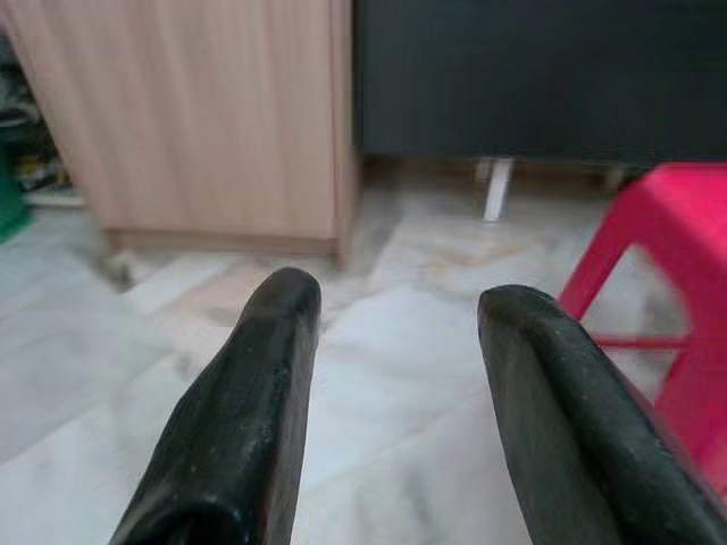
which one is more distant the surface at (x=306, y=203) or the stool at pixel (x=669, y=228) Answer: The surface at (x=306, y=203)
is the surface at (x=368, y=252) closer than 0.8 m to the camera Answer: No
how far away is the stool at pixel (x=669, y=228) from the surface at (x=306, y=203)
Give it in meters. Round it. Answer: 0.67 m
How far from the camera would you say the surface at (x=85, y=442) is, in meters? Round it. Answer: 0.75 m
How far from the camera would you say the surface at (x=173, y=275) is, in meters? Round it. Answer: 1.04 m
Figure out the depth difference between the surface at (x=500, y=262) and the closer surface at (x=347, y=83)
Give it in meters. Round it. Answer: 0.24 m
What depth does the camera see the surface at (x=496, y=396) at, in meters? Round it. Answer: 0.09 m
Distance of the surface at (x=173, y=275) relative to the surface at (x=496, y=396), in meters? Round it. Answer: 1.05 m
